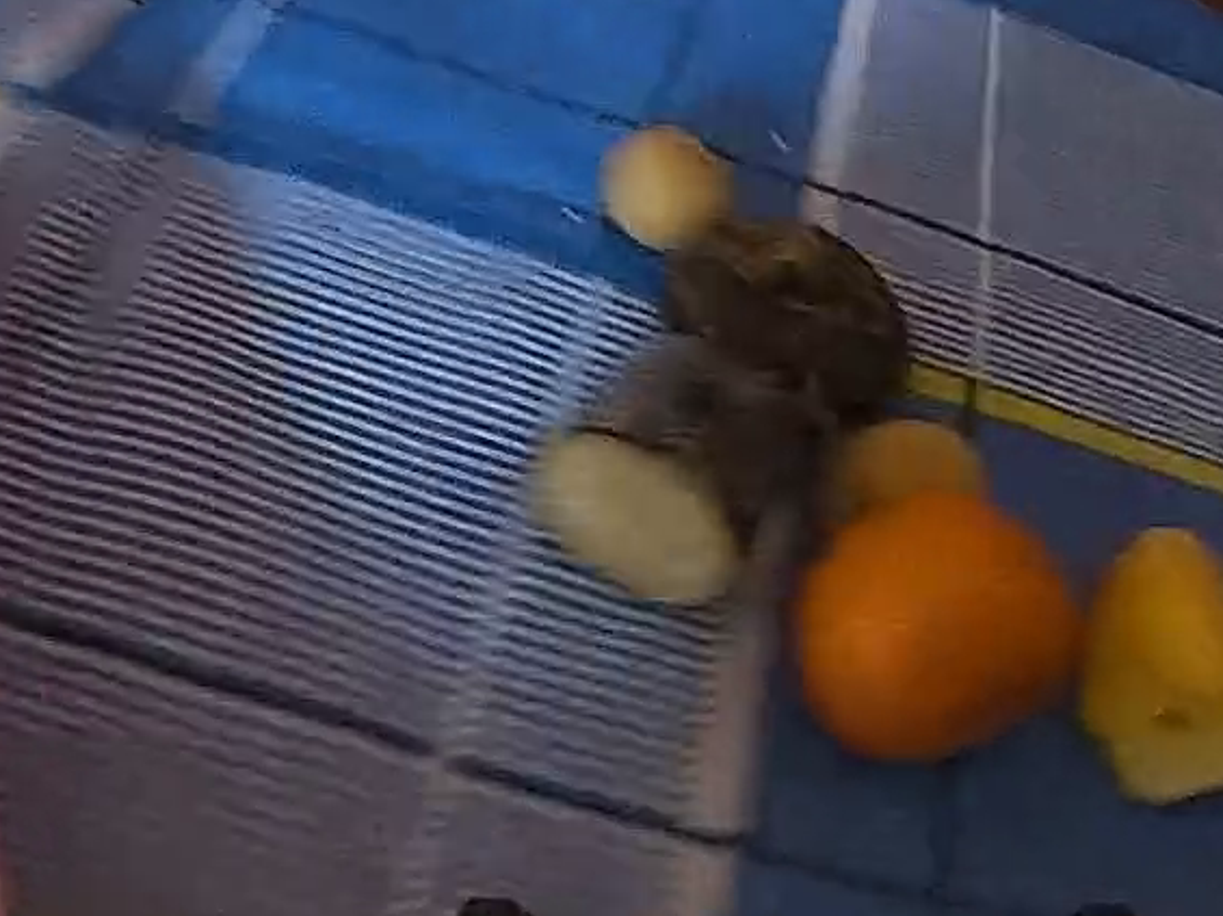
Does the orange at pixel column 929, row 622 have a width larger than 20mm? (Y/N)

Y

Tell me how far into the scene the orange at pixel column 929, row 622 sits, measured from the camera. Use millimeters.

about 192mm

